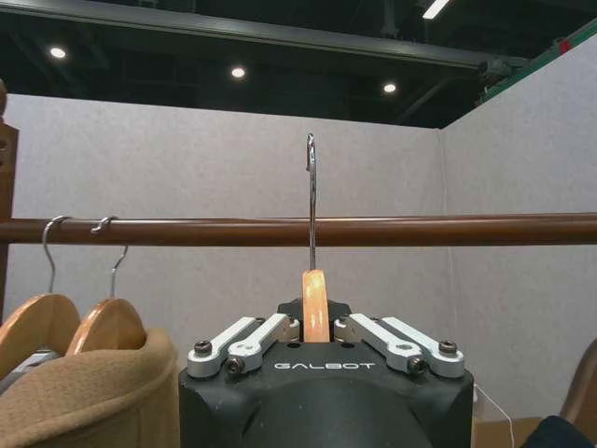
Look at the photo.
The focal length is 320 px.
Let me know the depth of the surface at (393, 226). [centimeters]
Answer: Close to 26.5 centimeters.
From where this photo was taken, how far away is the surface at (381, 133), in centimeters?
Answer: I'd say 180.0 centimeters.
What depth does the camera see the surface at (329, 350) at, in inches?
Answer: 5.3 inches.
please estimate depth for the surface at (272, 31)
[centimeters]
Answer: It's about 298.1 centimeters away.
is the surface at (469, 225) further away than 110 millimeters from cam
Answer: yes
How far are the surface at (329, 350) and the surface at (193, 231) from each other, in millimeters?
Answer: Straight line: 194 millimeters.
